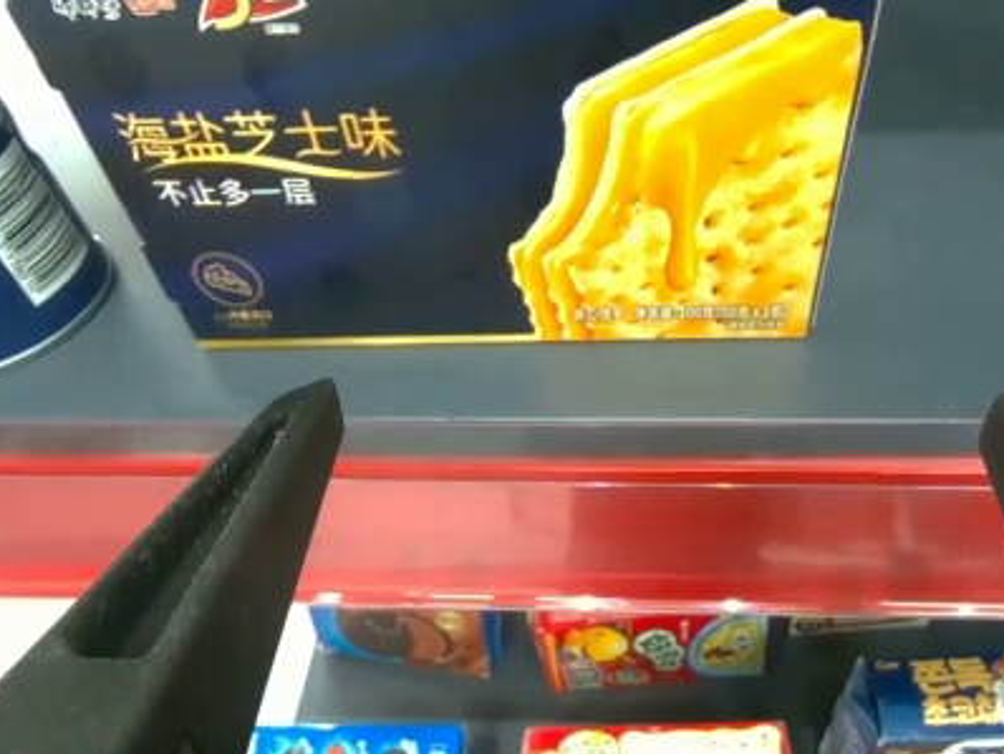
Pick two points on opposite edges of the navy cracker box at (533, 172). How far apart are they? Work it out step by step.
True size ≈ 16.6 cm
Edge pixels: (107, 172), (841, 172)
Size in pixels = 841 - 107 = 734 px
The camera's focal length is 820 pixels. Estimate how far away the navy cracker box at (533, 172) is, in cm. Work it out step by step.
Distance = focal length × true size / size in pixels = 820 × 16.6 / 734 = 18.5 cm
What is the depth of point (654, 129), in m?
0.164
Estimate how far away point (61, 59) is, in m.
0.167
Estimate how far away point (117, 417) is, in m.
0.207
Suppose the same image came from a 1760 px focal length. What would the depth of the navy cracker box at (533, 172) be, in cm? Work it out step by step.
Distance = focal length × true size / size in pixels = 1760 × 16.6 / 734 = 39.8 cm
